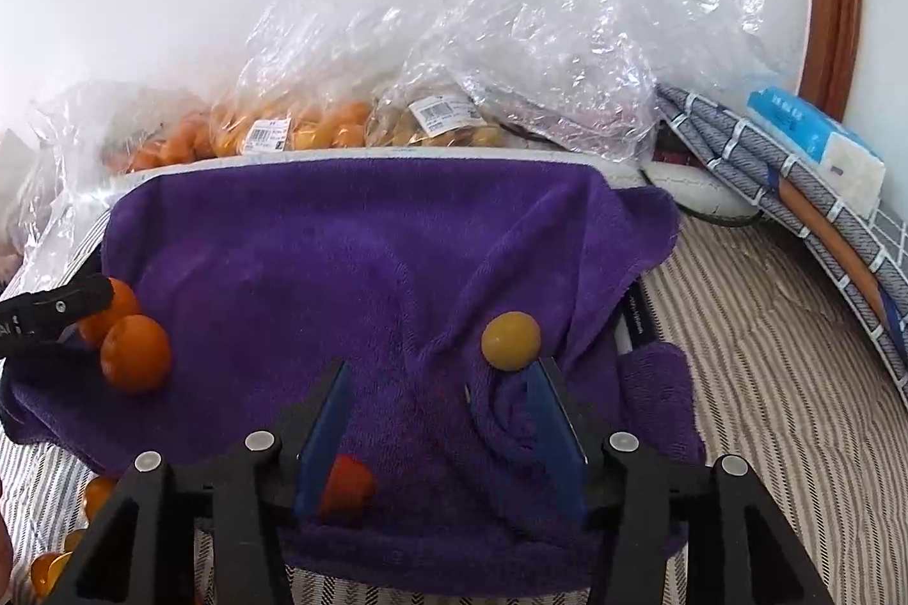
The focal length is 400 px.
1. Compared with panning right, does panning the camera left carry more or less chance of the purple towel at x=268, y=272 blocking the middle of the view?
more
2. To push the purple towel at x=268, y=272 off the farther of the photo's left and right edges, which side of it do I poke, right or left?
left
